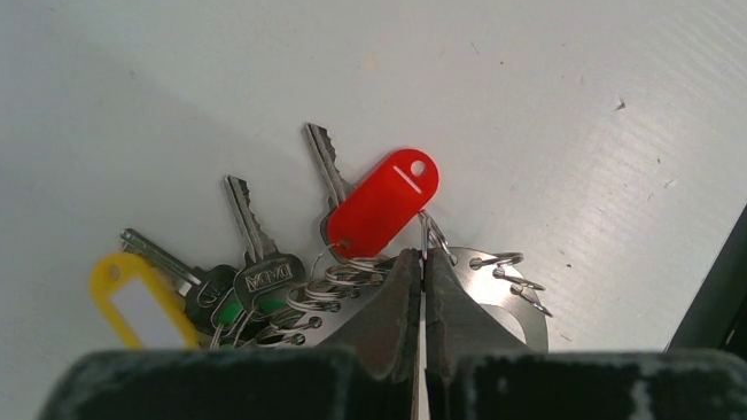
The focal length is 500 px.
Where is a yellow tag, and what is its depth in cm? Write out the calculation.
Location: (131, 293)
Opposite edges: (112, 326), (170, 290)
Size in the image = √((170 − 112)² + (326 − 290)²) = 68 px
True size ≈ 2.3 cm
Depth = focal length × true size ÷ size in the image = 500 × 2.3 ÷ 68 = 16.9 cm
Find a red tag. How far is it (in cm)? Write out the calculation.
Location: (388, 199)
Opposite edges: (336, 251), (430, 158)
Size in the image = √((430 − 336)² + (251 − 158)²) = 132 px
True size ≈ 4.9 cm
Depth = focal length × true size ÷ size in the image = 500 × 4.9 ÷ 132 = 18.6 cm
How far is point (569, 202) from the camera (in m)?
0.197
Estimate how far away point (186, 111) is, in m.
0.178
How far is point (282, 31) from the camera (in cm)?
18.3
